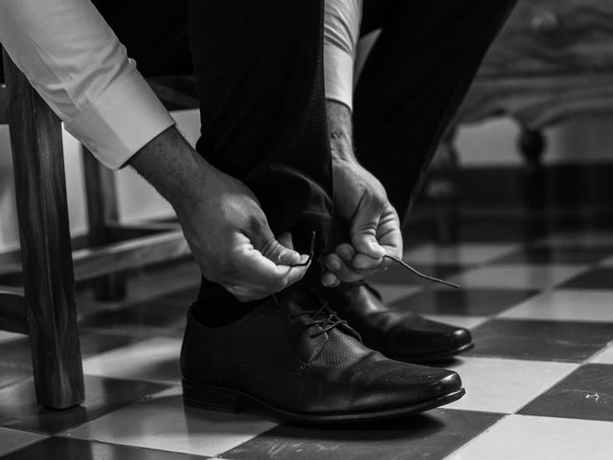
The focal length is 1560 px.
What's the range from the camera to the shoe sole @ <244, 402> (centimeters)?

166

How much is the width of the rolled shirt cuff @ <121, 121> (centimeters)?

9

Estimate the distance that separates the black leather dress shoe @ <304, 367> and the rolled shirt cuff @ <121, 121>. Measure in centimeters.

31

